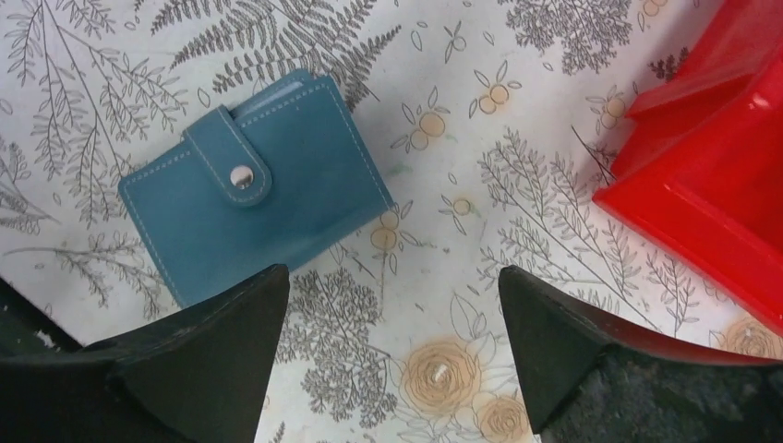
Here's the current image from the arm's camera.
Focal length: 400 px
- Should the camera pan left to bring the card holder at column 265, row 186 to the centre of the shot?
= yes
- Say the card holder at column 265, row 186 is blown leftward. Does it drift toward the middle or the edge of the image?
= the edge
